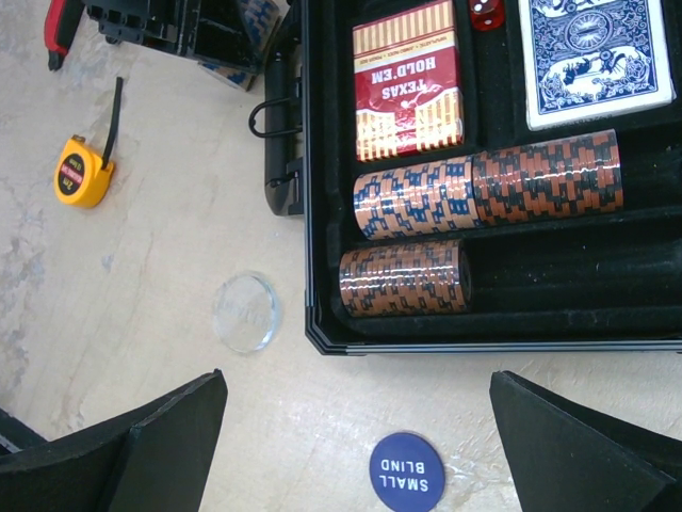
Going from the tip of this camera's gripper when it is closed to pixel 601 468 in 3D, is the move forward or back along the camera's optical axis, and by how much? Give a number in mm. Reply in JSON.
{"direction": "back", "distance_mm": 69}

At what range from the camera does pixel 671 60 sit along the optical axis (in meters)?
0.213

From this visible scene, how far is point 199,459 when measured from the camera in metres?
0.120

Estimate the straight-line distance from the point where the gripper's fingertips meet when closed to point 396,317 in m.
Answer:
0.113

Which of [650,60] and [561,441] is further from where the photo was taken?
[650,60]

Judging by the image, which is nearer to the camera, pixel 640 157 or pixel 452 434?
pixel 640 157

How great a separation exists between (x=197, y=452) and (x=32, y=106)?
0.554 metres

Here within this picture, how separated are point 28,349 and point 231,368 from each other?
270 mm

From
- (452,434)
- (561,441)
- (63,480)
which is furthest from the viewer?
(452,434)

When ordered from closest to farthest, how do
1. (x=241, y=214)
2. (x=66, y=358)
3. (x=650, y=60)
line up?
(x=650, y=60) < (x=241, y=214) < (x=66, y=358)

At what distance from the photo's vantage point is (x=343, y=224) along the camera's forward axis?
0.907ft

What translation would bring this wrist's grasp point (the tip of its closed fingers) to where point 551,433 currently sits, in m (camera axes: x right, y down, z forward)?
(0.040, 0.001, -0.049)

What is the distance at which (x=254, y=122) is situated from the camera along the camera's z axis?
337mm

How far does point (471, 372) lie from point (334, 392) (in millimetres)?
94

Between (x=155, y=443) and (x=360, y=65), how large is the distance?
259mm

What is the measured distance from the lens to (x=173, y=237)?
399mm

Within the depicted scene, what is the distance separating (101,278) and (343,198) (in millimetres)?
280

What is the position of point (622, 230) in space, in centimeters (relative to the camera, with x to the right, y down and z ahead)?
(14.0, -1.2, 22.2)

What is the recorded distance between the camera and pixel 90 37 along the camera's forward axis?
1.609 ft

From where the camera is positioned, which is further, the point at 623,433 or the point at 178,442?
the point at 178,442

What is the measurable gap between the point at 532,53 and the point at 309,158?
13.6 centimetres

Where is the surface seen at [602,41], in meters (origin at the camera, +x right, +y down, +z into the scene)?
(0.134, -0.110, 0.229)

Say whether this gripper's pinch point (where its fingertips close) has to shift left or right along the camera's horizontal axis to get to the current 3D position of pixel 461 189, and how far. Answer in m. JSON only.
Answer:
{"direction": "right", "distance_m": 0.056}

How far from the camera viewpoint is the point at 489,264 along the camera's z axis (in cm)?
26.1

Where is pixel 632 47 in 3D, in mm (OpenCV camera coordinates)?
(145, -104, 222)

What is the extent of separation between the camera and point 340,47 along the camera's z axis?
295 millimetres

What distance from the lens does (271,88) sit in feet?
1.106
